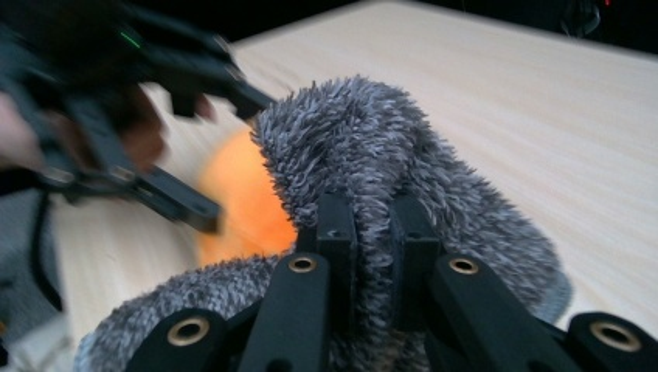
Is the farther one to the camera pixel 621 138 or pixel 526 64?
pixel 526 64

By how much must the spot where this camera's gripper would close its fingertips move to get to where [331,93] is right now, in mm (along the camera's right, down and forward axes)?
(-8, -40, 9)

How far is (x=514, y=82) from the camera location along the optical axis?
37.1 cm

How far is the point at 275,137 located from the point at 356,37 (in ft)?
1.501

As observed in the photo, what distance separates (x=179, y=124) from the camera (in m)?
0.370

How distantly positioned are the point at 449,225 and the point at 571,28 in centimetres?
178.8

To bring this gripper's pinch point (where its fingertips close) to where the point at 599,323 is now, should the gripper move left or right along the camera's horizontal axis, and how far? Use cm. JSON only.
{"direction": "right", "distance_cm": 3.5}

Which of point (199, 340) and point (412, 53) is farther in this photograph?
point (412, 53)

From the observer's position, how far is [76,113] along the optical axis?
0.501 feet

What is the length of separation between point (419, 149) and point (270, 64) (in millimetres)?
408

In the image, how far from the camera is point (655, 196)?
238mm

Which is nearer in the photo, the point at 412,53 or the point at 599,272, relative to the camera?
the point at 599,272

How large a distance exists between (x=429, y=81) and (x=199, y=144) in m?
0.264

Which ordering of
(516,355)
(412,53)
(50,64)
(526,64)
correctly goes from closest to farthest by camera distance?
(516,355), (50,64), (526,64), (412,53)

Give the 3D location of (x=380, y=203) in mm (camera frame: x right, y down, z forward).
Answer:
(14, 5, 89)

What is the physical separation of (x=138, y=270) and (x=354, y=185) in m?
0.205

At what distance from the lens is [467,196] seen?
110 mm

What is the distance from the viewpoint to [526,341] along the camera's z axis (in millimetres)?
49

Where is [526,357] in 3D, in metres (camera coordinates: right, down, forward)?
(0.028, 0.024, 0.047)

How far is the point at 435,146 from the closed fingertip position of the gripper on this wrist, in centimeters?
3.5

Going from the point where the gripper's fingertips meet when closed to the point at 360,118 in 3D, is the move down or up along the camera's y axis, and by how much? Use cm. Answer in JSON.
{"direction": "up", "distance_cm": 2.9}

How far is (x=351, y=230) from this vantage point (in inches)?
3.04

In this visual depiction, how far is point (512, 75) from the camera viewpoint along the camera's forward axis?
385 mm

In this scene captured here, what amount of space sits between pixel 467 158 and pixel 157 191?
23.8cm

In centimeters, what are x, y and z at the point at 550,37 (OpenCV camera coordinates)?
(30.0, -20.0, 45.2)

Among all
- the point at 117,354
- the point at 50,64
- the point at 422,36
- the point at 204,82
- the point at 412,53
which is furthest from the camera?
the point at 422,36

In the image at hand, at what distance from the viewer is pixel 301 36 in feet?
1.770
